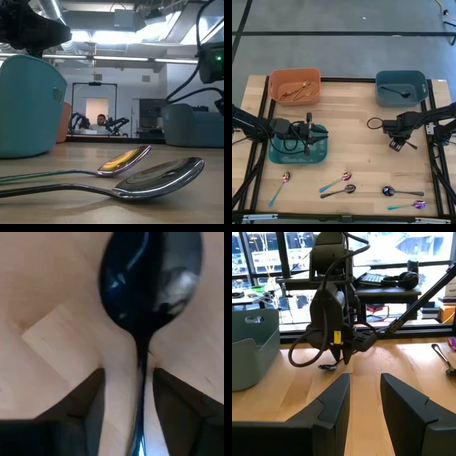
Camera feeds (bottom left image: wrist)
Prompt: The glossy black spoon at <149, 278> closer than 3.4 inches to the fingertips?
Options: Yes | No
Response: Yes

